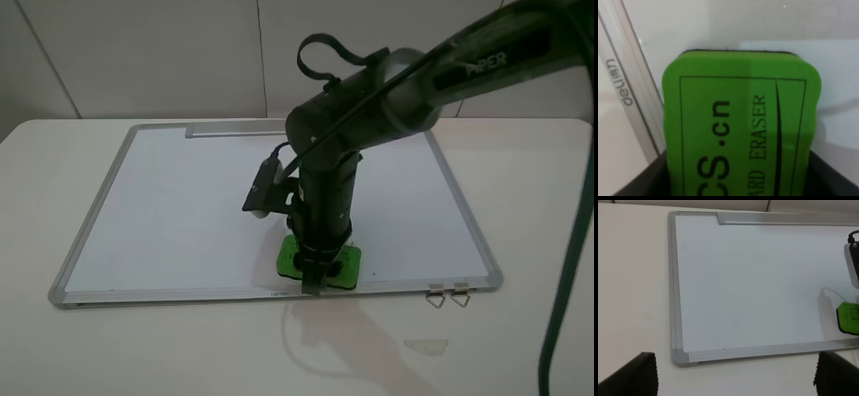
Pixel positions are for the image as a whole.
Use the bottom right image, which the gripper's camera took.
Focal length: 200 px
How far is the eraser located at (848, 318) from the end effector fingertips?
35.9 cm away.
